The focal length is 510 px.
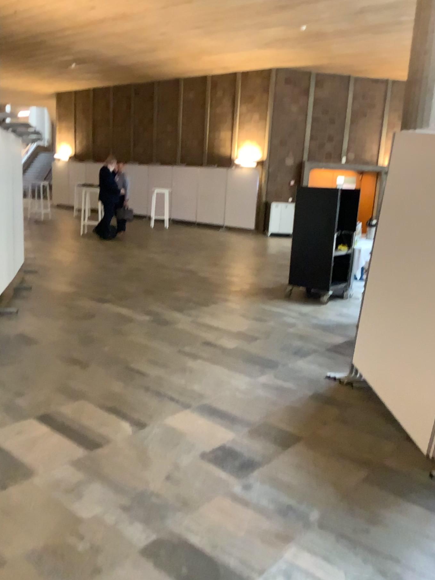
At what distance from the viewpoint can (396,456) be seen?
298cm

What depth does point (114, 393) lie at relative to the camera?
362 cm

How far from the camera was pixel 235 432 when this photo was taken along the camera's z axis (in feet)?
10.4

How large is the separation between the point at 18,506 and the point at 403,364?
2.34 metres

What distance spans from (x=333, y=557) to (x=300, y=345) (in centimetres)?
285

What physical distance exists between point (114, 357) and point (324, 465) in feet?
6.93

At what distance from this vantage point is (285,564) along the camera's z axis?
208 centimetres

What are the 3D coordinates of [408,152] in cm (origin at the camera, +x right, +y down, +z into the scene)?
(124, -89, 331)

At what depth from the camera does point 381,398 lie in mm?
3576

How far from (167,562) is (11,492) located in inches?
34.5

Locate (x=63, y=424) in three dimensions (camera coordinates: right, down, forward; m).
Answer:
(-0.93, 0.82, 3.12)

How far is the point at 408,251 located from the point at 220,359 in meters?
1.85

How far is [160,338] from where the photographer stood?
484cm

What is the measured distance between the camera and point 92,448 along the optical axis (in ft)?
9.43

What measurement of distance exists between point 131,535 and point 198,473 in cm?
58

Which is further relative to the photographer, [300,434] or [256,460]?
[300,434]

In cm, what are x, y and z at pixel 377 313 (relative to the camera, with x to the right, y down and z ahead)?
(116, 17, 371)

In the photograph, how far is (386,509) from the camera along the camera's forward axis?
97.6 inches

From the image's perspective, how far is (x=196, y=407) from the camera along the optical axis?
347 centimetres
